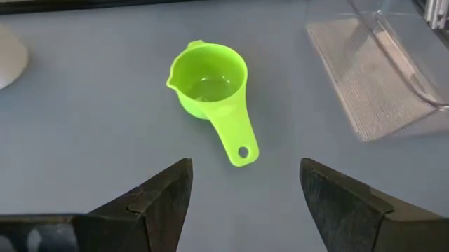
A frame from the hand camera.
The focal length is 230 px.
Sideways, where's the basket seen at x=379, y=70 compared to the fingertips (cm)? Tell me briefly. 17.7cm right to line up with the basket seen at x=379, y=70.
How far must the fingertips go to be at the green cup seen at x=211, y=80 (cm)? Tell me briefly. 17.1cm away.
Robot, how far forward along the tool axis is the basket seen at x=379, y=70 from your fingertips (cm)? Answer in a sentence. It's 19.0cm.
